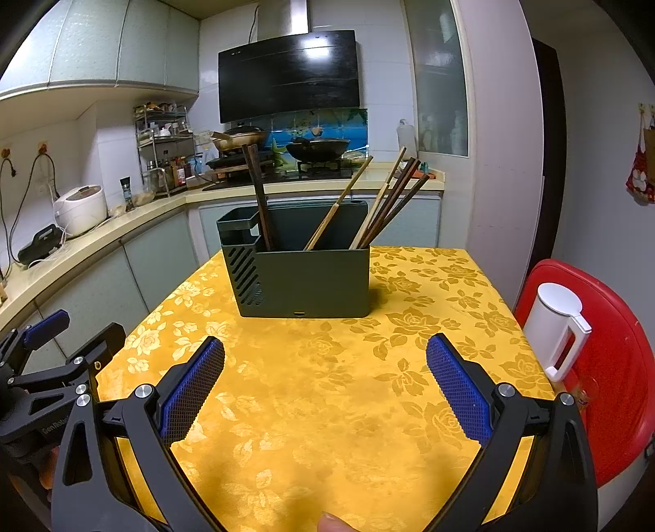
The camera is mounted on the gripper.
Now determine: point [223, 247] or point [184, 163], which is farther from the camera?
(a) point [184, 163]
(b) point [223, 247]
(a) point [184, 163]
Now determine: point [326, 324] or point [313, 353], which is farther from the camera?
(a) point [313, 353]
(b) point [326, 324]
(b) point [326, 324]
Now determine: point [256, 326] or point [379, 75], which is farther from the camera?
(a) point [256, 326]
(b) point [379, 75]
(b) point [379, 75]
